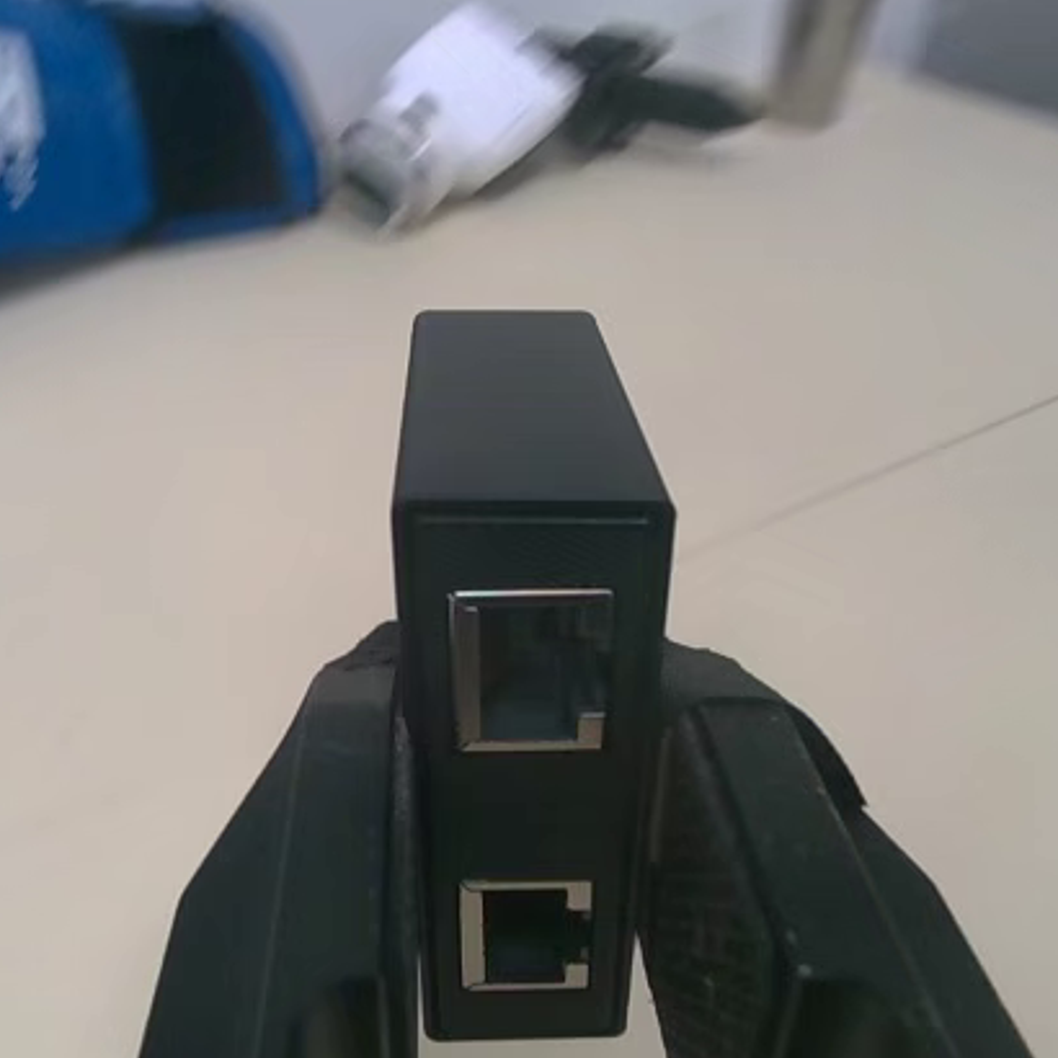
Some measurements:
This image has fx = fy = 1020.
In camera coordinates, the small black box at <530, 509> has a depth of 0.070 m.
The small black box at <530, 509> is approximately 0.018 m in width.
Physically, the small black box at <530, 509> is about 0.070 m in length.
